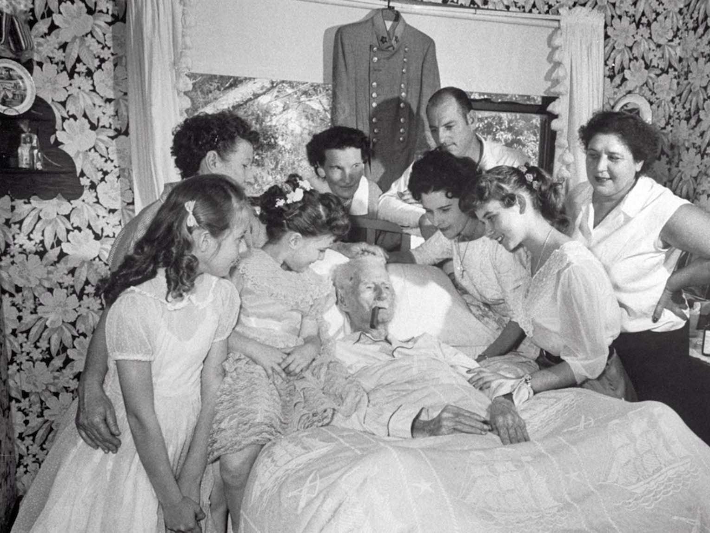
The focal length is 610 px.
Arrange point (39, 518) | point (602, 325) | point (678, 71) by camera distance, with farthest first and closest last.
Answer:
point (678, 71), point (602, 325), point (39, 518)

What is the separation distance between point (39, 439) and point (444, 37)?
98.6 inches

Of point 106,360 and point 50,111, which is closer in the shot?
point 106,360

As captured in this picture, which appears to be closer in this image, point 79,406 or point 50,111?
point 79,406

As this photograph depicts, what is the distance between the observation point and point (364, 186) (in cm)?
262

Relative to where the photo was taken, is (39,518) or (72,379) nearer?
(39,518)

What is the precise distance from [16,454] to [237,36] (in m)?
2.04

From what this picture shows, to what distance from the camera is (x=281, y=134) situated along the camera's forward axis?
8.42 ft

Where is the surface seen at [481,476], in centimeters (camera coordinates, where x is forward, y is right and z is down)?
(177, 37, 61)

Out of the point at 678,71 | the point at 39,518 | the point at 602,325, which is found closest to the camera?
the point at 39,518

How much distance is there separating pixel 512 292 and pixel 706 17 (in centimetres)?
153

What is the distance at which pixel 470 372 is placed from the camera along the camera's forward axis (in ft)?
7.75

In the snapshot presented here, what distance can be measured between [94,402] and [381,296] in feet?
3.76

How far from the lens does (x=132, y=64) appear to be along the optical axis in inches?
95.2

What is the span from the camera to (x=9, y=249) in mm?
2531

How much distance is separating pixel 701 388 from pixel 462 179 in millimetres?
1230

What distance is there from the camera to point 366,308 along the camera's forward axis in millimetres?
2523

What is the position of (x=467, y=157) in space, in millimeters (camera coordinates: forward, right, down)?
(2657, 489, -475)

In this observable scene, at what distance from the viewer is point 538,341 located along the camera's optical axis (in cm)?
242

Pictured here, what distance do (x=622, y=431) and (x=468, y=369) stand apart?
626 mm

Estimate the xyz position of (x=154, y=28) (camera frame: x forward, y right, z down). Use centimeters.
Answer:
(237, -78, -92)

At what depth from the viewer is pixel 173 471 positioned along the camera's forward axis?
6.35 feet

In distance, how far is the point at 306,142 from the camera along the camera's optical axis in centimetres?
259
